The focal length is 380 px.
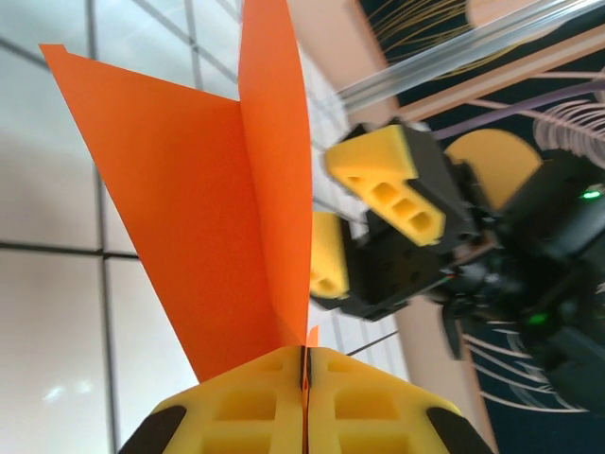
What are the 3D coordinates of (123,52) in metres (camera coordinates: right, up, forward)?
(-0.119, 0.118, 0.248)

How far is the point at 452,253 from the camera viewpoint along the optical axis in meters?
0.197

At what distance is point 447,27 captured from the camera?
27.54 inches

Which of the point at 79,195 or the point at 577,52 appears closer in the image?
the point at 79,195

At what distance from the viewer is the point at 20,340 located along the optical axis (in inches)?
5.90

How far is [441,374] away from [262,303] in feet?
2.086

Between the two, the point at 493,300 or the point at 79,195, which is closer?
the point at 79,195

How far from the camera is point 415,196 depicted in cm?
16.5

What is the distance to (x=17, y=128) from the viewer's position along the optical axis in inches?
6.78

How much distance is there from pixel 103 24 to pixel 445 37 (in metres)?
0.680

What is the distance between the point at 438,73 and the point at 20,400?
2.726 ft

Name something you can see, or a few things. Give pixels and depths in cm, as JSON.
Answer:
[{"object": "paper", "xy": [217, 189], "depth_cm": 15.1}]

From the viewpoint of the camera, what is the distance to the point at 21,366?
0.148 meters

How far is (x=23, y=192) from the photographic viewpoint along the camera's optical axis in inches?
6.57

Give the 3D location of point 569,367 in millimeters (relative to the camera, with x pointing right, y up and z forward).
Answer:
(166, -85, 228)

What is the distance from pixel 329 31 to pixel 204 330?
2.080 ft

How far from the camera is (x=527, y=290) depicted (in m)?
0.249

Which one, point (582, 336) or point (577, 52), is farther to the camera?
point (577, 52)
